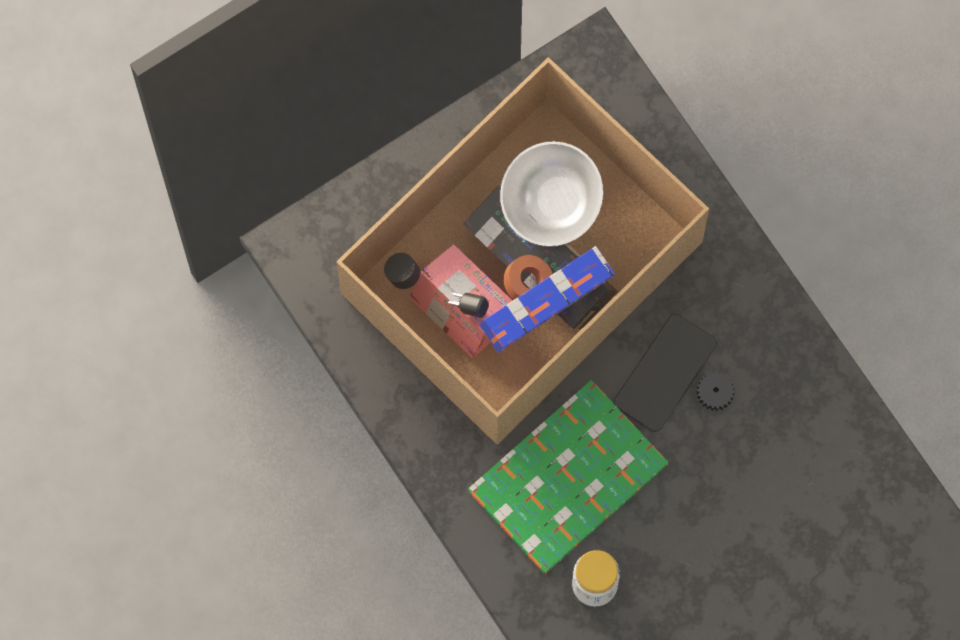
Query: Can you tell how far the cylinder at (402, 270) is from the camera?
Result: 5.17 m from the camera.
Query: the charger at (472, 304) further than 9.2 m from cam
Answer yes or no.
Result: no
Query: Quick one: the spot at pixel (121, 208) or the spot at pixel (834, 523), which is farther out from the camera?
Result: The spot at pixel (121, 208) is more distant.
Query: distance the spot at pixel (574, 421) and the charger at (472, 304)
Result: Looks like 0.22 m.
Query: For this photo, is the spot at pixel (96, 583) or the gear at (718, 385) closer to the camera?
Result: The nearer one is the gear at (718, 385).
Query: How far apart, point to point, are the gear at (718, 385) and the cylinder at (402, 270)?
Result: Somewhere around 0.46 m.
